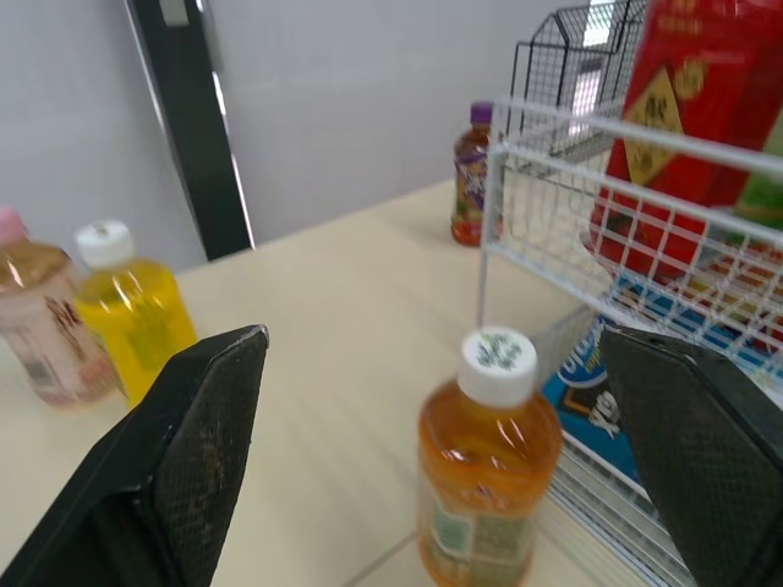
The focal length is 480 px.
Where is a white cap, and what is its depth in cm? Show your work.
Position in the image: (496, 376)
Opposite edges: (493, 406), (502, 328)
Span in pixels = sqrt((502 - 493)**2 + (406 - 328)**2) = 79 px
Real span ~ 3.3 cm
Depth = focal length * real span / span in pixels = 480 * 3.3 / 79 = 20.1 cm
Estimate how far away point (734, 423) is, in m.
0.06
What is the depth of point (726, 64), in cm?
17.9
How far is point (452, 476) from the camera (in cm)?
20.3
